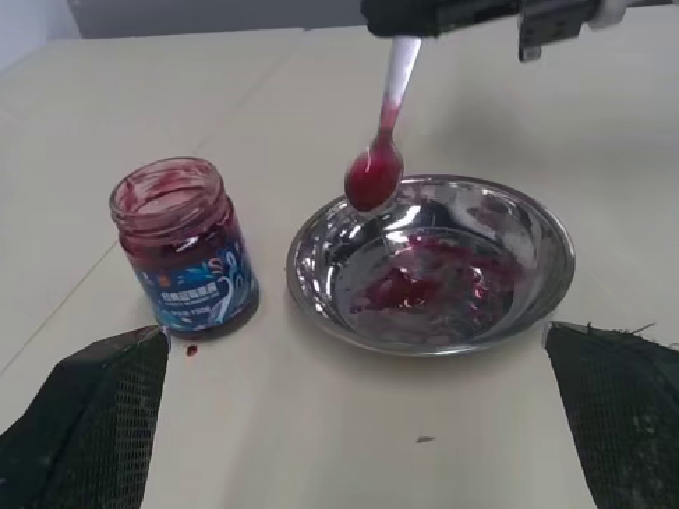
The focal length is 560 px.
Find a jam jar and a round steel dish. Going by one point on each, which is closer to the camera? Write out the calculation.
Jam jar: at (172, 211), depth ≈ 23.7 cm
Round steel dish: at (473, 262), depth ≈ 28.4 cm
Comparison: 23.7 < 28.4
Closer to the camera: jam jar
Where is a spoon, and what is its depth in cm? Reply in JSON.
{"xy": [374, 173], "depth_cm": 29.0}
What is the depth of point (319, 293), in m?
0.274
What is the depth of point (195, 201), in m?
0.240
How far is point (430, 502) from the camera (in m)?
0.201
